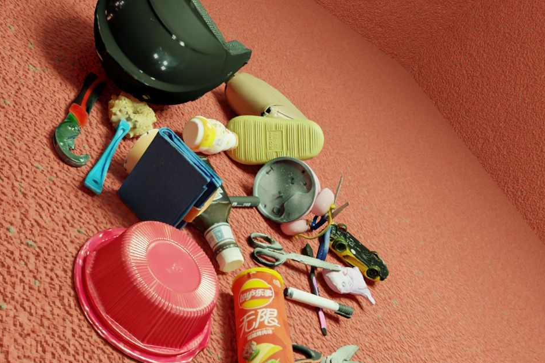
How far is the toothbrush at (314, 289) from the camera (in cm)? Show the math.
Opposite edges: (305, 244), (326, 333)
True span across the view ≈ 15.3 cm
Apparent span = √((326 − 305)² + (333 − 244)²) = 91 px
Focal length ≈ 530 px
Depth = focal length × true span ÷ apparent span = 530 × 15.3 ÷ 91 = 89.1 cm
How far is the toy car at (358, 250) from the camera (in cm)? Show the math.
Opposite edges: (331, 230), (385, 278)
True span across the view ≈ 14.1 cm
Apparent span = √((385 − 331)² + (278 − 230)²) = 72 px
Depth = focal length × true span ÷ apparent span = 530 × 14.1 ÷ 72 = 103.8 cm
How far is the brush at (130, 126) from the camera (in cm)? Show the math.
Opposite edges: (144, 101), (86, 187)
True span across the view ≈ 15.4 cm
Apparent span = √((144 − 86)² + (187 − 101)²) = 104 px
Depth = focal length × true span ÷ apparent span = 530 × 15.4 ÷ 104 = 78.5 cm
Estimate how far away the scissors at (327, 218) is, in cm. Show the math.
Opposite edges: (342, 176), (321, 260)
True span across the view ≈ 15.5 cm
Apparent span = √((342 − 321)² + (260 − 176)²) = 87 px
Depth = focal length × true span ÷ apparent span = 530 × 15.5 ÷ 87 = 94.4 cm
